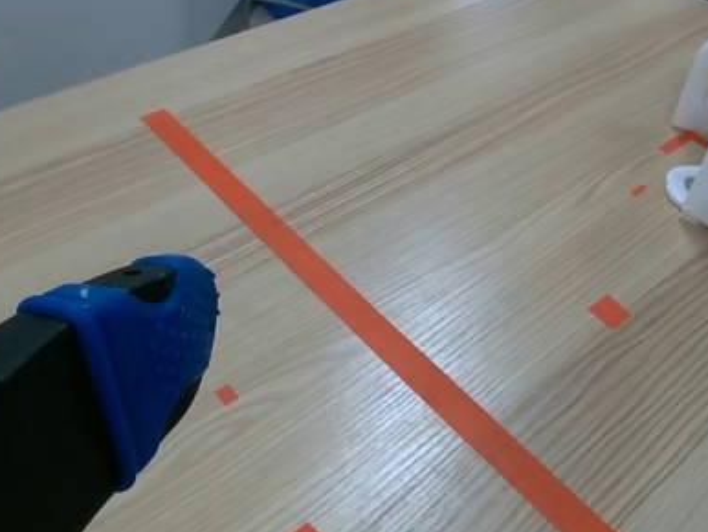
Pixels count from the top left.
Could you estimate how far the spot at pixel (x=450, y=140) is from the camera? 20.5 inches
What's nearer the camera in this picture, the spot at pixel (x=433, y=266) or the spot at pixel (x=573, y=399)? the spot at pixel (x=573, y=399)
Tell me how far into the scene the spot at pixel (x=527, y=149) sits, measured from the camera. 20.3 inches
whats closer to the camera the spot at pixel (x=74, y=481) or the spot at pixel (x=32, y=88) the spot at pixel (x=74, y=481)
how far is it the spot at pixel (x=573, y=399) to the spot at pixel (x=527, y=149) 8.5 inches
